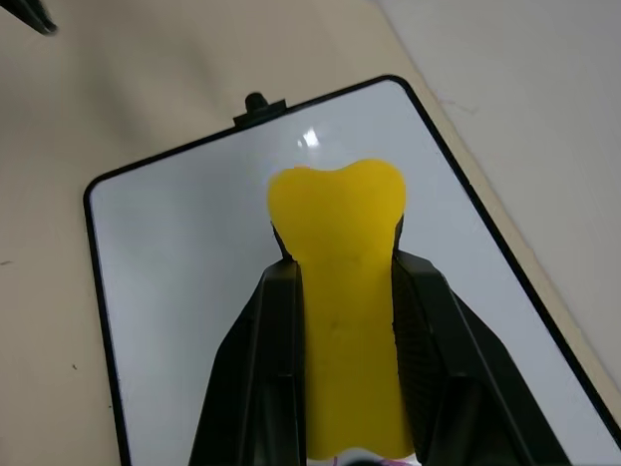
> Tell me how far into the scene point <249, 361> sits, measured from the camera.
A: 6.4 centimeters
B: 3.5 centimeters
A
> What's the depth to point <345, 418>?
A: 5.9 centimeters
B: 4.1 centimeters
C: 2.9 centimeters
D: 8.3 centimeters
D
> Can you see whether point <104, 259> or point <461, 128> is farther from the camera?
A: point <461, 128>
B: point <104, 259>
A
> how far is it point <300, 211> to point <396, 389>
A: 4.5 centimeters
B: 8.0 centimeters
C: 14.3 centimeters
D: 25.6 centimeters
A
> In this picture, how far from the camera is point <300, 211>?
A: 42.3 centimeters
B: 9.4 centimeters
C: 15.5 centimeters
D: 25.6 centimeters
B
